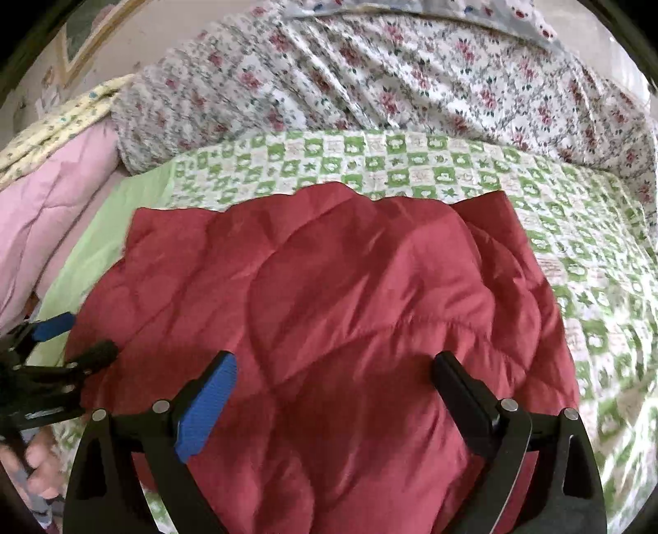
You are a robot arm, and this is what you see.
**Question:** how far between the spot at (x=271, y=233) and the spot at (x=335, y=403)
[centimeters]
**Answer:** Roughly 13.5 centimeters.

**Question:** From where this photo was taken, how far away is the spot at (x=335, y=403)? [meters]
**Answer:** 0.104 meters, roughly.

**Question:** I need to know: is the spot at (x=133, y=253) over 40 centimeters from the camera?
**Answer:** No

